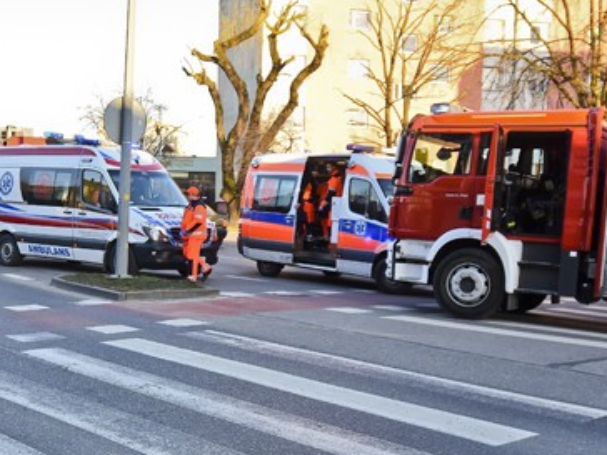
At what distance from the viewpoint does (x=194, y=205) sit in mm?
17575

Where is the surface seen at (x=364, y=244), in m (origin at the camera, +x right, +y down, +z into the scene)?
(1.15, 0.33, 18.50)

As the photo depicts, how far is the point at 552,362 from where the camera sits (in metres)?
10.6

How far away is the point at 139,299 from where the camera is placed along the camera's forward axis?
15.0 m

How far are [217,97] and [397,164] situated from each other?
28114mm

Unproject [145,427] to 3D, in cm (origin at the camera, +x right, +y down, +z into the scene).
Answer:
(-119, 151, 705)

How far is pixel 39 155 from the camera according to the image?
19910 mm

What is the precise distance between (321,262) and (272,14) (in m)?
43.0

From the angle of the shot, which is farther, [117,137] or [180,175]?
[180,175]

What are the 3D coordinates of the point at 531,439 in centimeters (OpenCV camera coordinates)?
(168, 158, 718)

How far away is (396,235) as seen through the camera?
15448 millimetres

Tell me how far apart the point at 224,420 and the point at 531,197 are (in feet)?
26.9

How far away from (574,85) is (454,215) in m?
14.3

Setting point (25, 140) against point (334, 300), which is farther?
point (25, 140)

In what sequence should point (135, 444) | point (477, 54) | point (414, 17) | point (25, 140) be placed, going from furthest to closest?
point (414, 17), point (477, 54), point (25, 140), point (135, 444)

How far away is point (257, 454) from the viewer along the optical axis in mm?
6461

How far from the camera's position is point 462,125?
14.7 meters

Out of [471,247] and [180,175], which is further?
[180,175]

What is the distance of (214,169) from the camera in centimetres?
7146

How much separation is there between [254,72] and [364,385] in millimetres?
52191

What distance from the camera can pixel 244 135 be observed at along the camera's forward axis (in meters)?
43.1

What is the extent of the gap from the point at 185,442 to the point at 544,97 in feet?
90.5

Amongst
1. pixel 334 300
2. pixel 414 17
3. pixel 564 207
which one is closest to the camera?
pixel 564 207
